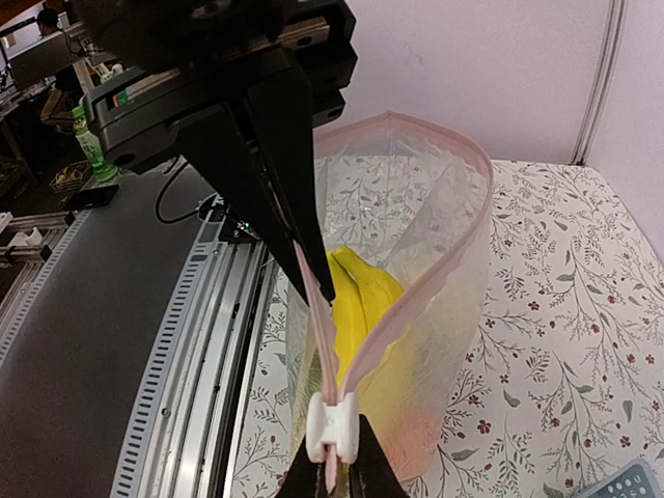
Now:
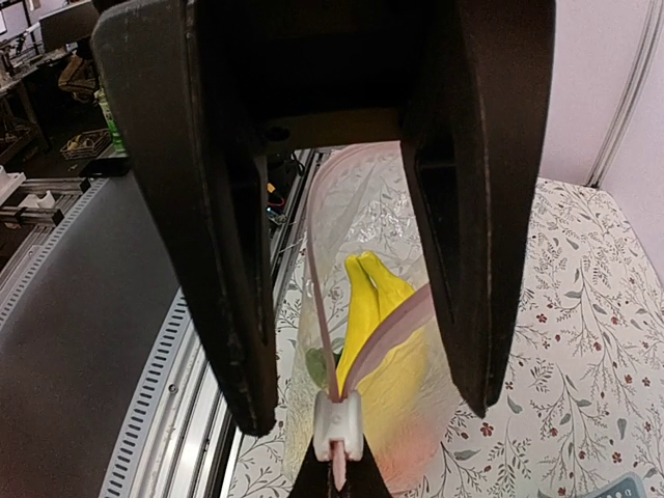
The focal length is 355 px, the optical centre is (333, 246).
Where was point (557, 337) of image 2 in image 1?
[552, 324]
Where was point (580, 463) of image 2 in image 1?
[586, 451]
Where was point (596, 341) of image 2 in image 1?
[593, 323]
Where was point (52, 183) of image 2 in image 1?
[38, 219]
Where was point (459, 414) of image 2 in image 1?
[453, 414]
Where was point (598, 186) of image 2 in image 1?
[583, 163]
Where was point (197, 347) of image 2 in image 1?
[186, 369]
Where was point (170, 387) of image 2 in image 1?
[163, 411]
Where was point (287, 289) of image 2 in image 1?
[271, 303]
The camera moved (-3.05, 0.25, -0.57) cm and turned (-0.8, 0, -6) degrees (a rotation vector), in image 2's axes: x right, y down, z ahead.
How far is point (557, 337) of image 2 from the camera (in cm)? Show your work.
In image 1: (552, 324)
Lens distortion: too large to triangulate
Estimated depth ≈ 43.0 cm
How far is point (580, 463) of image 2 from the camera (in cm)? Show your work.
In image 1: (586, 451)
Lens distortion: too large to triangulate
Estimated depth ≈ 30.1 cm
